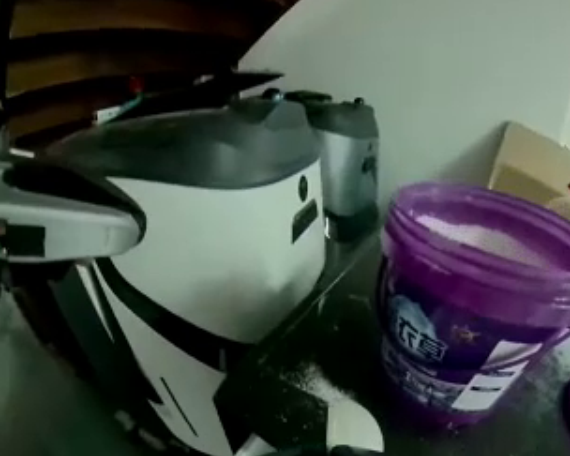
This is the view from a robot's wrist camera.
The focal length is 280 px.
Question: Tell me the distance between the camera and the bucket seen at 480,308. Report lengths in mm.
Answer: ~122 mm

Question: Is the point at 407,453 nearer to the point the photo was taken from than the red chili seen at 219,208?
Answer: not in view

